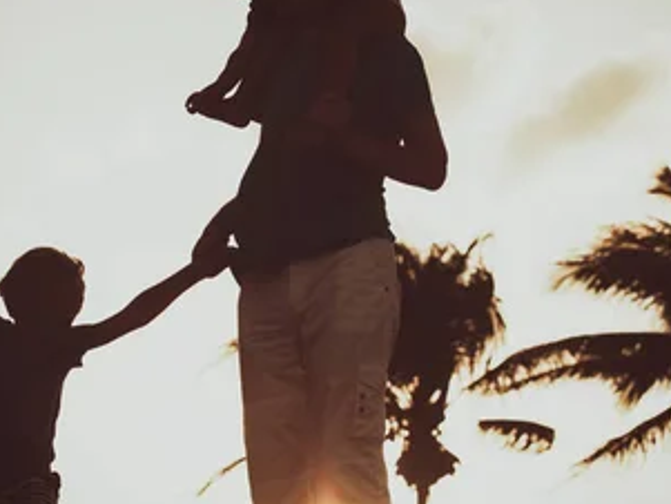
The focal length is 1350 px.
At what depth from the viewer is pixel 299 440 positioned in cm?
436

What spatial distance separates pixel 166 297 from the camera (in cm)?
511

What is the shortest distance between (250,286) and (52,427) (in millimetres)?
1028

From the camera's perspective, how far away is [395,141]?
4471 millimetres

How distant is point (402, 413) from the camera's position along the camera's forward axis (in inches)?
1004

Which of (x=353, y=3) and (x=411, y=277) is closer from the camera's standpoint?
(x=353, y=3)

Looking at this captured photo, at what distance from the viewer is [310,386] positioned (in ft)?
14.3

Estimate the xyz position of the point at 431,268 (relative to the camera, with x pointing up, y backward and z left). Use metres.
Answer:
(-0.32, -25.76, -1.82)

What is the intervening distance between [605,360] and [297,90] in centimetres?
2048

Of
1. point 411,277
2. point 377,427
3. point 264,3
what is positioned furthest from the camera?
point 411,277

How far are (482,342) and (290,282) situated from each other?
21959mm

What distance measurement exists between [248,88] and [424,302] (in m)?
20.4

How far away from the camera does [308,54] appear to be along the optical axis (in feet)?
15.0

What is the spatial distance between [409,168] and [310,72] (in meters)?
0.49

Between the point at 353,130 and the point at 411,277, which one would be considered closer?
the point at 353,130

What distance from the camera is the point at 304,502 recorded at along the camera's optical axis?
4.28m

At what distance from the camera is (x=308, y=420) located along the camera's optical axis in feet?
14.4

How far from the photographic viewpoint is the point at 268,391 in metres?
4.40

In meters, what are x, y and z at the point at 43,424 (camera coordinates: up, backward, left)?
(-0.63, -4.91, 1.07)

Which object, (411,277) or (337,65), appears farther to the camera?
(411,277)

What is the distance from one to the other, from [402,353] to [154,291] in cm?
1997

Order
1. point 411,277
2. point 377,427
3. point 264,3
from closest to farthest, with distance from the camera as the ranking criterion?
1. point 377,427
2. point 264,3
3. point 411,277

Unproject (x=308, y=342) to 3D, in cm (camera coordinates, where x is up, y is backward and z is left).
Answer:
(-29, -433, 9)
